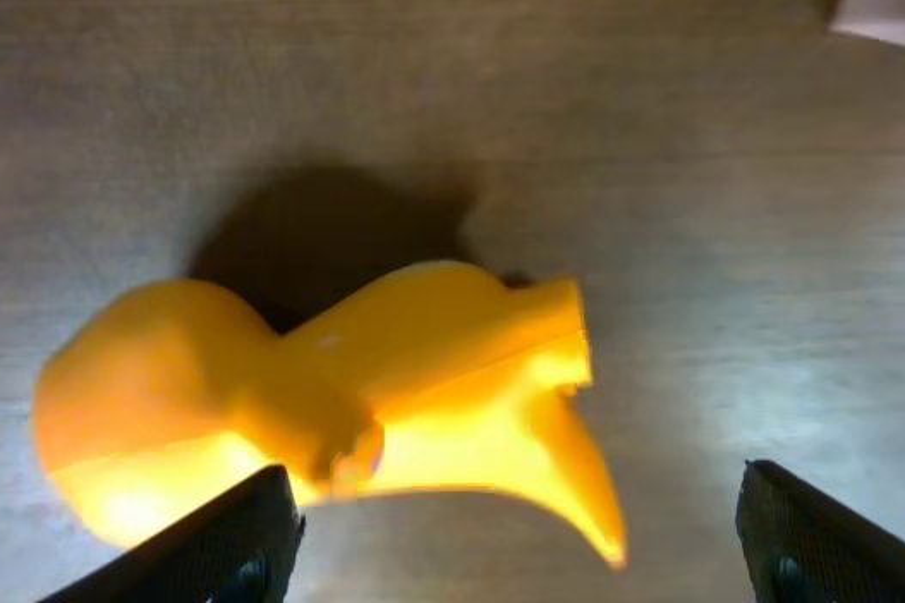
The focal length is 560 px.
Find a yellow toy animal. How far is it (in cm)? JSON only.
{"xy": [406, 397], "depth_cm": 12.3}
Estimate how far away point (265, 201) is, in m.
0.166
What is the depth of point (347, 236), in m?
0.172
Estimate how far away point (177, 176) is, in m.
0.162
